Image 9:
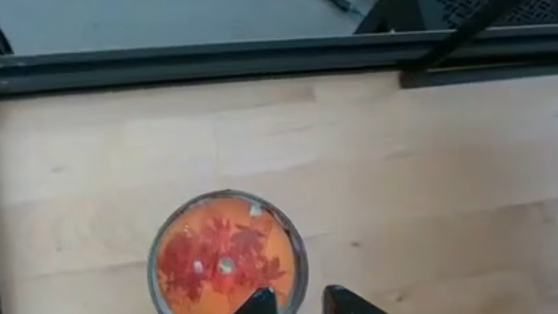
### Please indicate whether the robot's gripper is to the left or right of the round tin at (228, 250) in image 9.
right

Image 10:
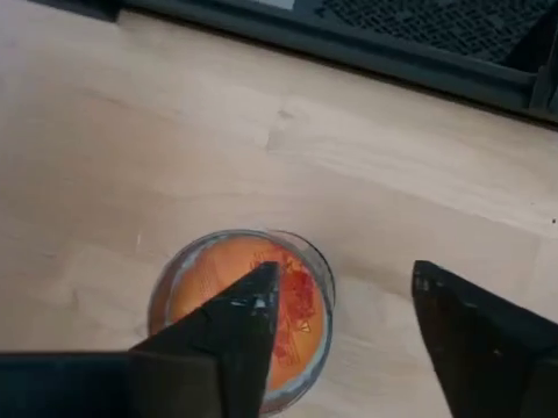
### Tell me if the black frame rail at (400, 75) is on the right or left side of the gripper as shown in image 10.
right

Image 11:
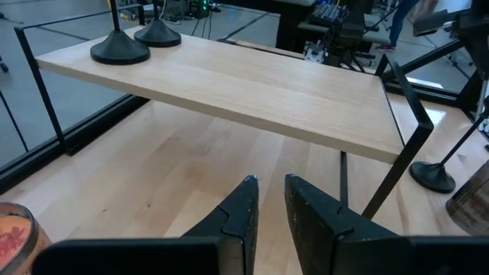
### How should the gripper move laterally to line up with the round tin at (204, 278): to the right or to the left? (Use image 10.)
left

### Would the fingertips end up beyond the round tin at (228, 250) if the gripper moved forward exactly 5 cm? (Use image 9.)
no

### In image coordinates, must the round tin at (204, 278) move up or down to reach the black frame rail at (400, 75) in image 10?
up

